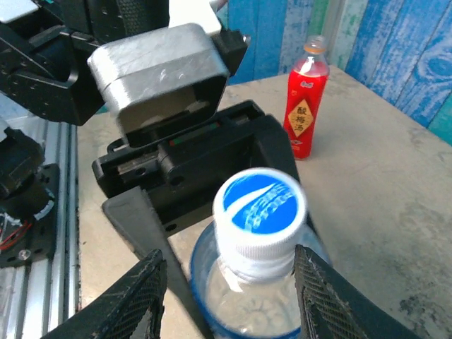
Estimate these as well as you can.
Operator: Someone ordered these by distance from the lens, farthest first: the cap at (259, 205), then the red bottle at (308, 77). Is that correct or wrong? Return JSON.
Robot: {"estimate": "wrong"}
Operator: With a dark bar growing down from the image's top, would the cap at (259, 205) stay uncovered longer than the red bottle at (308, 77)? Return JSON.
Robot: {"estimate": "yes"}
Operator: If the gripper swept sideways toward the red bottle at (308, 77), which of its sides, right or left, would the gripper reach first, as seen from the camera? Return JSON.
Robot: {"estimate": "left"}
